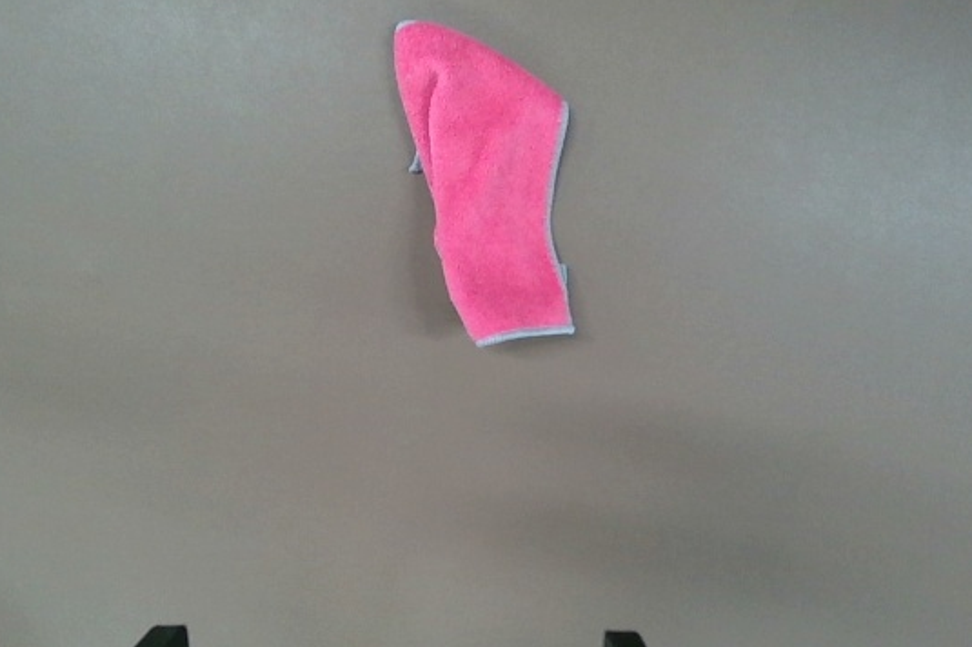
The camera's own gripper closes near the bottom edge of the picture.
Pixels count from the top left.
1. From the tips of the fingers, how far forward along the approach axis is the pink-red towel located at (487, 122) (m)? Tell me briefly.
I'd say 0.351 meters.
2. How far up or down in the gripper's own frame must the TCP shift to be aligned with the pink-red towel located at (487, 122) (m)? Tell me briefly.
You'd move 0.205 meters up.
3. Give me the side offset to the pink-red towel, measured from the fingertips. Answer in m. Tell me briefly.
Roughly 0.041 meters to the right.
